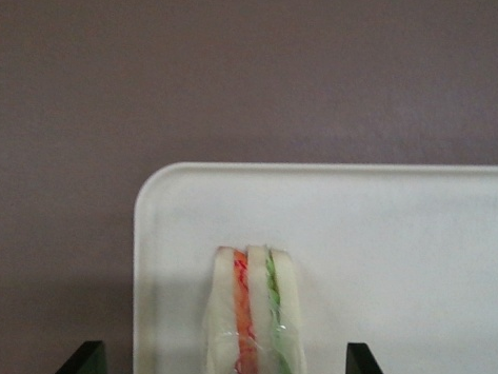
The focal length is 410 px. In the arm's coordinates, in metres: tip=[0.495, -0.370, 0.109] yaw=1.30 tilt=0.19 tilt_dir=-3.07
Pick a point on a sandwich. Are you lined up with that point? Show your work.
Sandwich: pixel (252, 356)
Spot straight below the gripper: (246, 311)
Gap right in the image ≈ 0.004 m
Gap up in the image ≈ -0.023 m
Image right, in the arm's axes = (cos(yaw), sin(yaw)) = (cos(1.30), sin(1.30)) = (0.267, 0.964)
Image up, in the arm's axes = (-sin(yaw), cos(yaw)) = (-0.964, 0.267)
Move = gap right × image right + gap up × image up = 0.004 × (0.267, 0.964) + (-0.023) × (-0.964, 0.267) = (0.023, -0.002) m
Goal = tip + move = (0.495, -0.370) + (0.023, -0.002) = (0.518, -0.372) m
Length of the move = √(0.023² + (-0.002)²) = 0.023 m
Lined up (within 0.02 m)? 0.023 ≥ 0.02, so no
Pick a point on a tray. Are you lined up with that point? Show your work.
Tray: pixel (446, 275)
Spot straight below the gripper: (246, 311)
Gap right in the image ≈ 0.126 m
Gap up in the image ≈ 0.015 m
Image right, in the arm's axes = (cos(yaw), sin(yaw)) = (cos(1.30), sin(1.30)) = (0.267, 0.964)
Image up, in the arm's axes = (-sin(yaw), cos(yaw)) = (-0.964, 0.267)
Move = gap right × image right + gap up × image up = 0.126 × (0.267, 0.964) + 0.015 × (-0.964, 0.267) = (0.019, 0.125) m
Goal = tip + move = (0.495, -0.370) + (0.019, 0.125) = (0.514, -0.245) m
Length of the move = √(0.019² + 0.125²) = 0.126 m
Lined up (within 0.02 m)? 0.126 ≥ 0.02, so no
